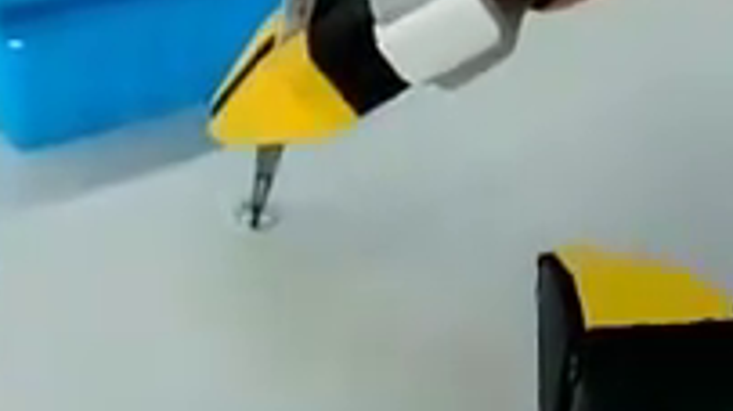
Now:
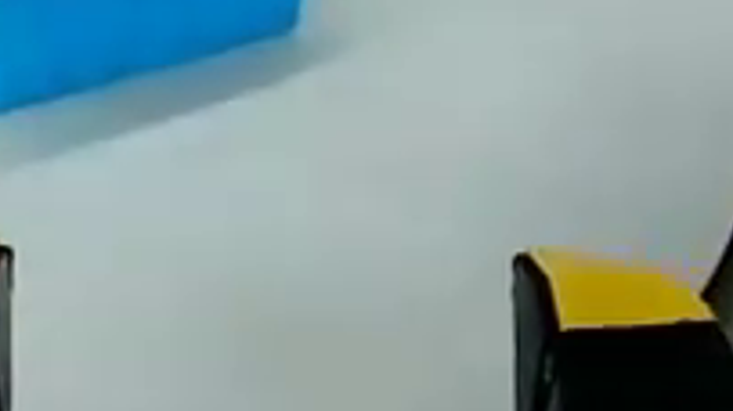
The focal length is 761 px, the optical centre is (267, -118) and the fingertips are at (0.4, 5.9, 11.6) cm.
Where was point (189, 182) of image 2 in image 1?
[219, 216]
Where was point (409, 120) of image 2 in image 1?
[438, 154]
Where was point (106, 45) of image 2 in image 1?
[136, 82]
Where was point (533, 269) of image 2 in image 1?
[558, 268]
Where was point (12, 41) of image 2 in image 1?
[43, 79]
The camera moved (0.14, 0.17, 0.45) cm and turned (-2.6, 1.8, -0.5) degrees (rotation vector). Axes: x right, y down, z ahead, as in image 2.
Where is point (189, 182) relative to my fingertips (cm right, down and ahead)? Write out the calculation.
Same point in image 1: (219, 216)
Lens distortion: too large to triangulate
Depth: about 25.8 cm
Right of the camera: about -2.8 cm
Down from the camera: about 10.8 cm
From the fingertips = (right, down, depth) - fingertips = (-2.8, 10.8, 25.8) - (0.4, 5.9, 11.6) = (-3.2, 4.9, 14.2) cm
Between the fingers? no
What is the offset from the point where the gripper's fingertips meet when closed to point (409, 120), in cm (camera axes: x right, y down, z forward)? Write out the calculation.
Same point in image 1: (438, 154)
Lens distortion: too large to triangulate
Depth: about 30.3 cm
Right of the camera: about 5.9 cm
Down from the camera: about 10.0 cm
From the fingertips = (right, down, depth) - fingertips = (5.9, 10.0, 30.3) - (0.4, 5.9, 11.6) = (5.5, 4.1, 18.7) cm
Between the fingers? no
